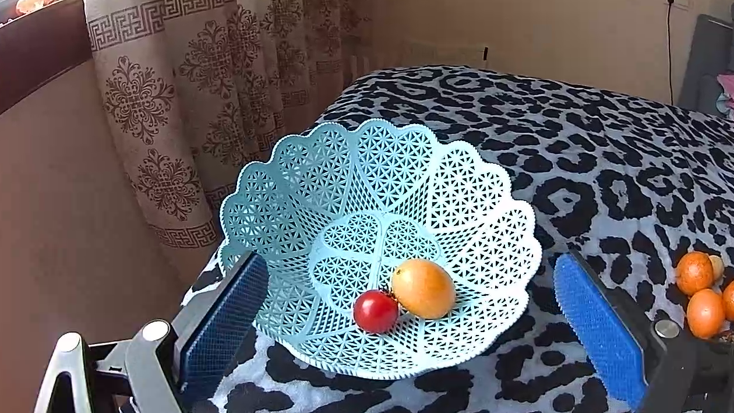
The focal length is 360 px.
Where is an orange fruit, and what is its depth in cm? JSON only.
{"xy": [423, 286], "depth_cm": 21.3}
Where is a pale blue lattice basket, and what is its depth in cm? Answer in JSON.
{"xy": [342, 205], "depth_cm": 30.1}
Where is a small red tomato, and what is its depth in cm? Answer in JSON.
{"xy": [374, 307], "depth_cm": 21.0}
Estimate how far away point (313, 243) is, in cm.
27.1
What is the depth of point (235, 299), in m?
0.09
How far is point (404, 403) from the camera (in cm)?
17.4
